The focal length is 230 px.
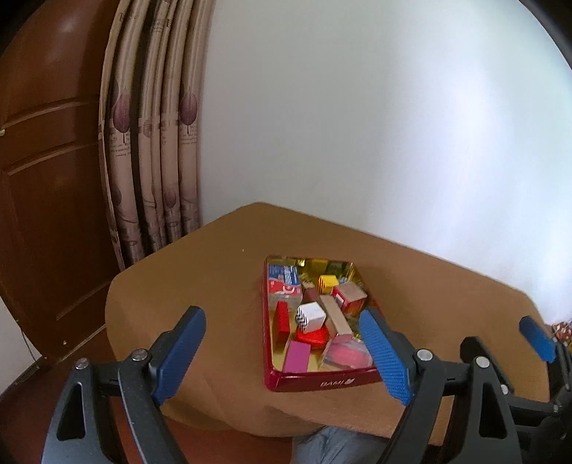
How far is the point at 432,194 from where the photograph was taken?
1.996ft

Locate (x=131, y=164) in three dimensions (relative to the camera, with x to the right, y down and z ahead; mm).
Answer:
(-576, -261, 680)

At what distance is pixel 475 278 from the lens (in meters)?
0.549

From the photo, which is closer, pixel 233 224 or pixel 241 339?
pixel 241 339

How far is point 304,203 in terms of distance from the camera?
81.5cm

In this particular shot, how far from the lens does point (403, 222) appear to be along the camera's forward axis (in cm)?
68.2

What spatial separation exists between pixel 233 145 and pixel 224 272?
1.929 ft

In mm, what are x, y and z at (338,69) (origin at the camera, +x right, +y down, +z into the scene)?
(170, -531, 585)

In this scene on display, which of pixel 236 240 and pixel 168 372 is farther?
pixel 236 240

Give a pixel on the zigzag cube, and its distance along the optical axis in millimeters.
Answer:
[310,315], 310 millimeters

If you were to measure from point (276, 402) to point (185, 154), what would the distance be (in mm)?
945

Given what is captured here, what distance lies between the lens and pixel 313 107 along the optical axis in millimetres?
672

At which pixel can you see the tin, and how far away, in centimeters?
(322, 383), 23.8 centimeters

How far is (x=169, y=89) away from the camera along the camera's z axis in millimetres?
689

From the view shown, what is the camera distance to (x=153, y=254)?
0.466 meters

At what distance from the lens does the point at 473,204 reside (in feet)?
1.797

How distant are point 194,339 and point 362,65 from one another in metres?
0.795

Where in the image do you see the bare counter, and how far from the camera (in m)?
(220, 285), 0.419 m

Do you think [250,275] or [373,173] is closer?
[250,275]

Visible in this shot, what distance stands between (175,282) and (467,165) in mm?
853
